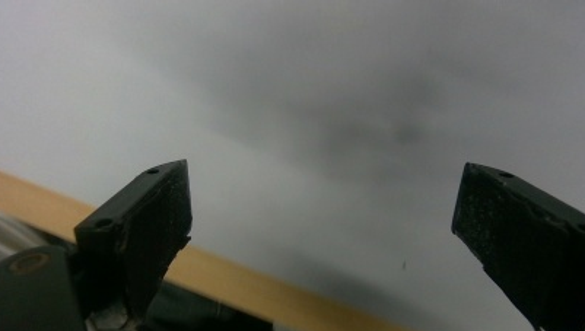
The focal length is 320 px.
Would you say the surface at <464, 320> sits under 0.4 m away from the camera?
yes

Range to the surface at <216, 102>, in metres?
about 0.141 m

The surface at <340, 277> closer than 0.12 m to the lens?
no

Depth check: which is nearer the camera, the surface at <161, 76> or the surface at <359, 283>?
the surface at <161, 76>

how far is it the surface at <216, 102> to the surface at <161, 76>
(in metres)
about 0.027 m

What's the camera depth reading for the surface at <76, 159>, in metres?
about 0.160 m

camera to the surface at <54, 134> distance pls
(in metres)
about 0.156 m

